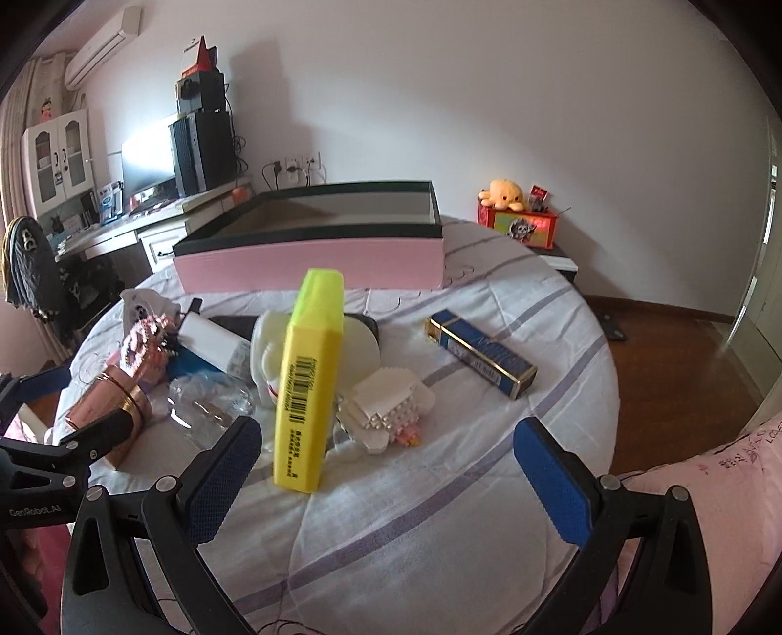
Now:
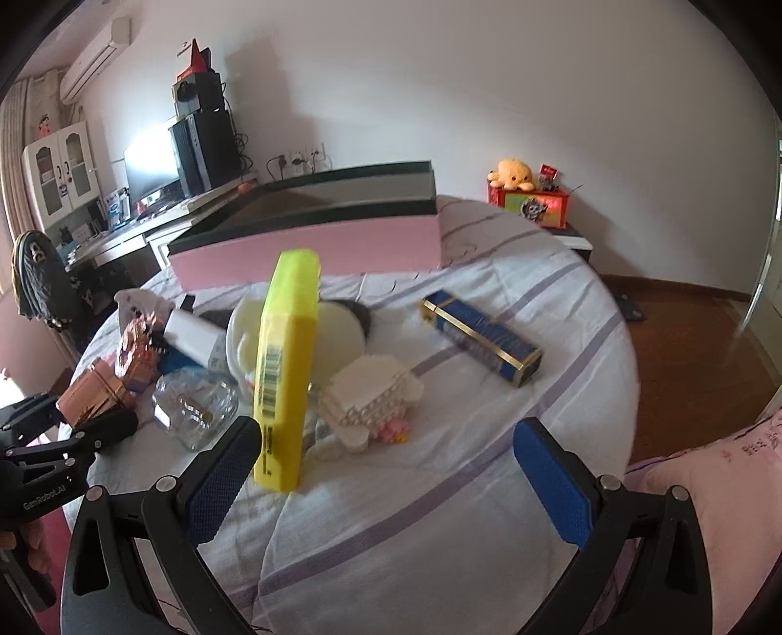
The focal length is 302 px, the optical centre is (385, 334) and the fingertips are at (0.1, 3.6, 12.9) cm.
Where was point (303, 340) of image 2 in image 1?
[331, 352]
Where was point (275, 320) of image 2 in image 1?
[303, 332]
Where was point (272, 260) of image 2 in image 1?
[283, 271]
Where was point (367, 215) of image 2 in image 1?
[374, 234]
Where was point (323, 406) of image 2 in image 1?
[346, 412]
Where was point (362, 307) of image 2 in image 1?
[372, 322]
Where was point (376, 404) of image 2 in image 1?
[396, 411]
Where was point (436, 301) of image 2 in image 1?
[441, 319]
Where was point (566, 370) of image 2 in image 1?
[556, 386]
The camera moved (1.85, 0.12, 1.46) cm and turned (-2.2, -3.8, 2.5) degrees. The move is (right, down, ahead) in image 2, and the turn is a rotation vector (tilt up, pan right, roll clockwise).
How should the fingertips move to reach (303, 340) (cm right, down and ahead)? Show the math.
In image 1: (331, 352)
Lens distortion: small
Corrected for the turn = (331, 352) rotated by (2.2, 3.8, -2.5) degrees = (352, 342)
Shift in x = 352 - 303 = 49 px
Pixels from centre = 352 - 385 = -33 px
Depth = (focal length * move right - pixels from centre * move ahead) / shift = (302 * 1.85 - (-33) * 1.46) / 49 = (558.7 - (-48.18)) / 49 = 606.88 / 49 = 12.4 cm
Right of the camera = (x - centre x) * depth / focal length = (303 - 385) * 12.4 / 302 = -3.4 cm
Down from the camera = (y - centre y) * depth / focal length = (340 - 334) * 12.4 / 302 = 0.2 cm
Offset = (right, down, depth) - fingertips = (-3.4, 0.2, 12.4) - (0.1, 3.6, 12.9) = (-3.5, -3.4, -0.5) cm
Between the fingers? no
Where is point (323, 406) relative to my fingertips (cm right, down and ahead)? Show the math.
In image 1: (346, 412)
Lens distortion: small
Corrected for the turn = (346, 412) rotated by (2.2, 3.8, -2.5) degrees = (370, 400)
Shift in x = 370 - 323 = 47 px
Pixels from centre = 370 - 385 = -15 px
Depth = (focal length * move right - pixels from centre * move ahead) / shift = (302 * 1.85 - (-15) * 1.46) / 47 = (558.7 - (-21.9)) / 47 = 580.6 / 47 = 12.4 cm
Right of the camera = (x - centre x) * depth / focal length = (323 - 385) * 12.4 / 302 = -2.5 cm
Down from the camera = (y - centre y) * depth / focal length = (406 - 334) * 12.4 / 302 = 3.0 cm
Offset = (right, down, depth) - fingertips = (-2.5, 3.0, 12.4) - (0.1, 3.6, 12.9) = (-2.6, -0.6, -0.5) cm
Between the fingers? maybe
